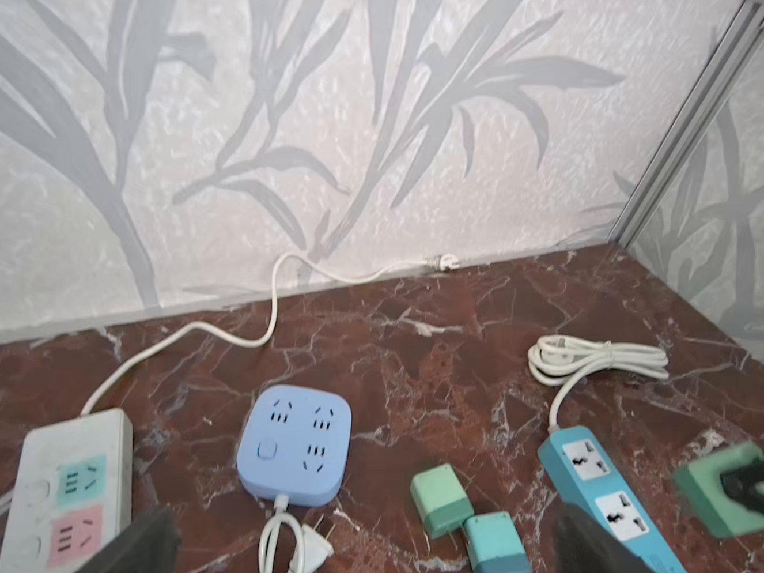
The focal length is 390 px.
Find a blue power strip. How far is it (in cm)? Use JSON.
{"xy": [587, 479], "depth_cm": 36.2}
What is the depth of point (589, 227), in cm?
72.3
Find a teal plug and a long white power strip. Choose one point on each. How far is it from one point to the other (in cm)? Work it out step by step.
Teal plug: at (495, 547), depth ≈ 31.9 cm
Long white power strip: at (72, 492), depth ≈ 31.7 cm
Difference in the image plane ≈ 34.9 cm
Depth difference = 31.9 − 31.7 = 0.2 cm
Total distance = √(difference in the image plane² + depth difference²) = √(34.9² + 0.2²) = 34.9 cm
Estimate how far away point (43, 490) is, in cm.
31.5
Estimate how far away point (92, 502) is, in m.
0.313
